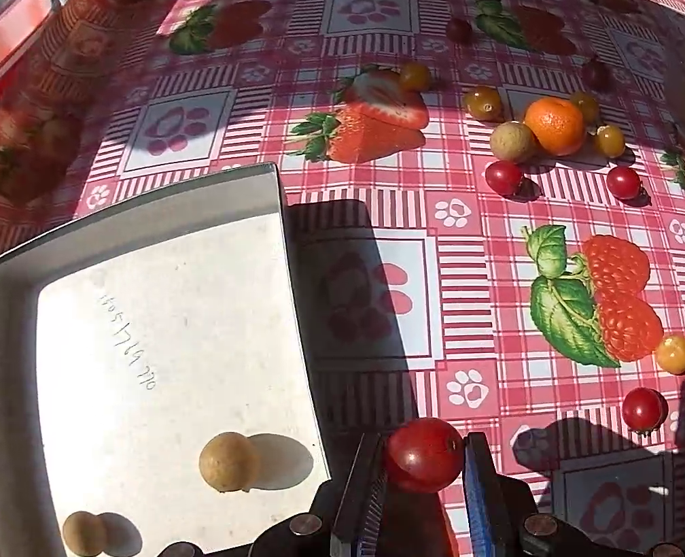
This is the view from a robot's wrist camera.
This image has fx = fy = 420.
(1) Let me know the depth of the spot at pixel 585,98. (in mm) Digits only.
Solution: 231
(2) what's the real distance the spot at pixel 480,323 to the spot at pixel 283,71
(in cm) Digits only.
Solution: 21.8
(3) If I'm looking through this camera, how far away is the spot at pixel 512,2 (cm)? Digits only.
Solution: 30.3
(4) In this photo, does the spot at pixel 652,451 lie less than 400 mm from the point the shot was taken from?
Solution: yep
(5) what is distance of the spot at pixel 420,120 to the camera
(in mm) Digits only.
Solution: 247
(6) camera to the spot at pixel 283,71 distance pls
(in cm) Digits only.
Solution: 27.4
